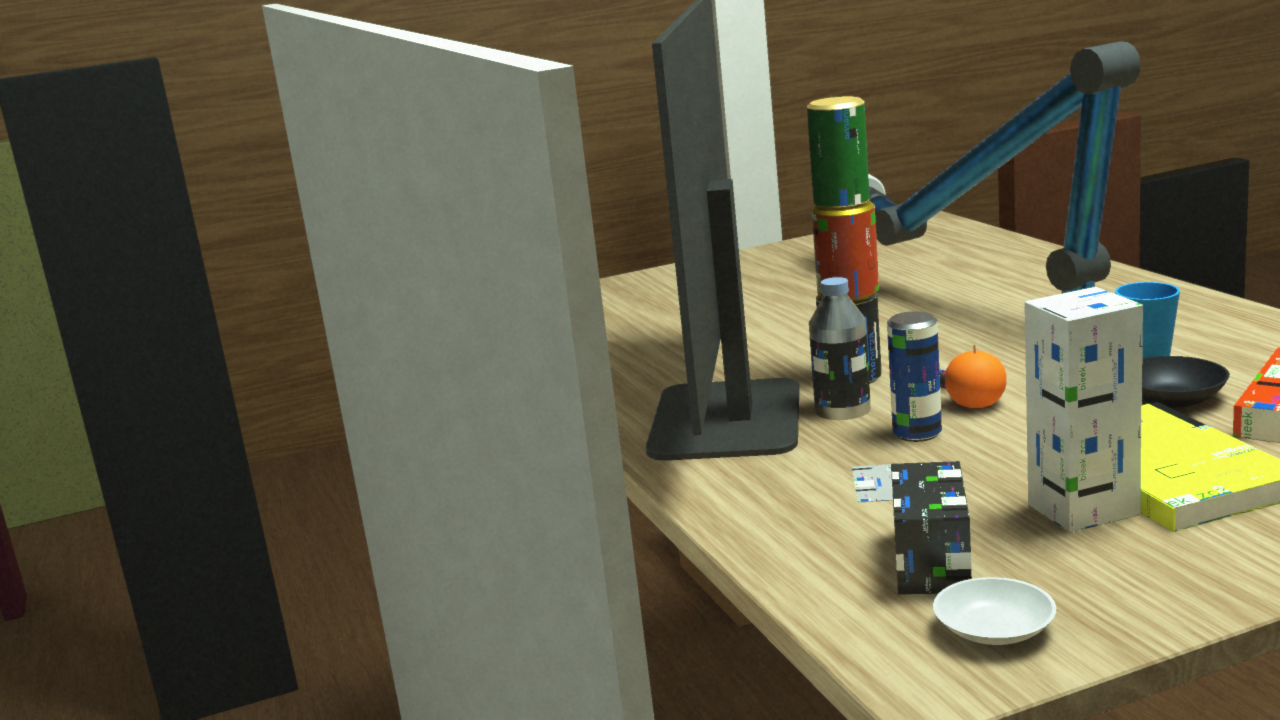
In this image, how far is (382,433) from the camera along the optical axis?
5.535ft

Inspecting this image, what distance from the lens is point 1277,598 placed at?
1.070 meters

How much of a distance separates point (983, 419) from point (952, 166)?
44.3cm

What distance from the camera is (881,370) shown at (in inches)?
64.56

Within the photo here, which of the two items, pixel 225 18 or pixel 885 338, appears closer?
pixel 885 338

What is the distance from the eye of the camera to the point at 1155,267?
3254 millimetres

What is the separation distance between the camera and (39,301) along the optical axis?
373.8 cm

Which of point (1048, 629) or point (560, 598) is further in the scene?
point (1048, 629)

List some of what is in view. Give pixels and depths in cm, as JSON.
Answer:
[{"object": "can", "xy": [914, 376], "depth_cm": 141.5}, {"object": "card", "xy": [873, 483], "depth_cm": 135.4}]

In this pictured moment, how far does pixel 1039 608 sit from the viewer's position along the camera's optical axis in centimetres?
107.3

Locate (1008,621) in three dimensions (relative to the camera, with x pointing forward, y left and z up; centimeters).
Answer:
(107.4, -29.7, -21.1)

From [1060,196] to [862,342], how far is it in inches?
46.89

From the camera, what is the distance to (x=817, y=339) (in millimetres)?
1507

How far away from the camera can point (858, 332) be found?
1.498 meters

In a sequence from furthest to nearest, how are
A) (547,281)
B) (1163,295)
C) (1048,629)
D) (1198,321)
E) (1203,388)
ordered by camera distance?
(1198,321)
(1163,295)
(1203,388)
(1048,629)
(547,281)

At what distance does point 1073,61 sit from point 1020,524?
0.616 meters

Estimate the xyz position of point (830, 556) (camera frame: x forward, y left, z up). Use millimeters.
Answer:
(1219, -174, -180)

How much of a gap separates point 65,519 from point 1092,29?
3.683 m
